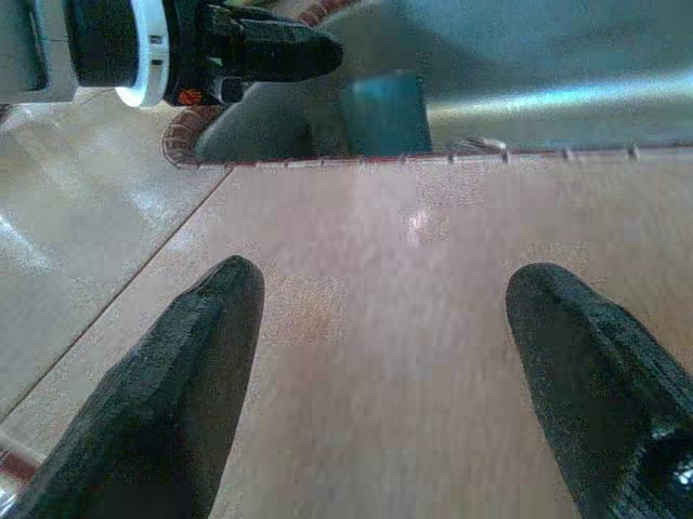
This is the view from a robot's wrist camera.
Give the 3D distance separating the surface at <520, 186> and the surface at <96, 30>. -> 16.9 cm
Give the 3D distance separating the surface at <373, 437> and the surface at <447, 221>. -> 6.9 cm
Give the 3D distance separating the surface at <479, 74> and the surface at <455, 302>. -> 39.9 cm
